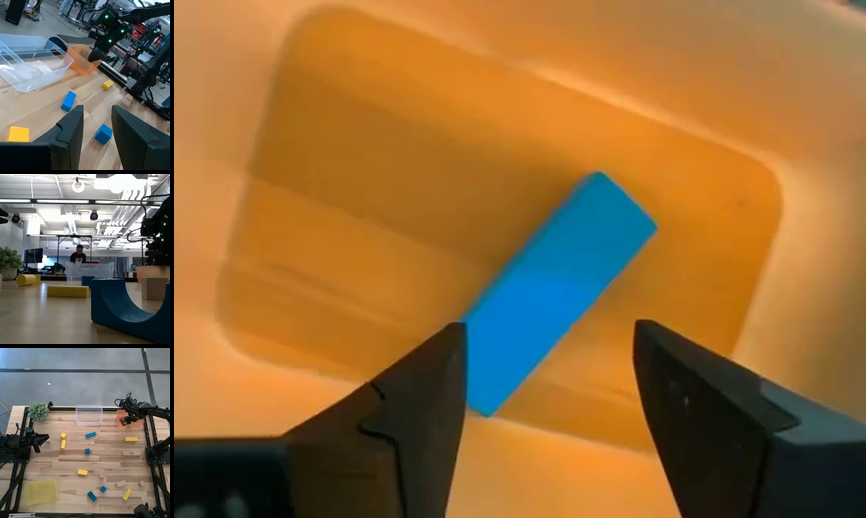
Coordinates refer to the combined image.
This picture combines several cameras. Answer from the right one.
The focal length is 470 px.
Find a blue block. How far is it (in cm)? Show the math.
Location: (553, 288)
Edges: (508, 264), (573, 323)
Apparent size = sqrt((573 - 508)**2 + (323 - 264)**2) = 88 px
Actual size ~ 2.6 cm
Depth = focal length * actual size / apparent size = 470 * 2.6 / 88 = 13.9 cm
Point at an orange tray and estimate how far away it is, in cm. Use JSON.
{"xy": [330, 172], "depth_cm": 14.0}
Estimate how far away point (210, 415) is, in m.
0.143
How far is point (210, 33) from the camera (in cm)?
13.1
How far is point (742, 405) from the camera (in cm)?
6.6
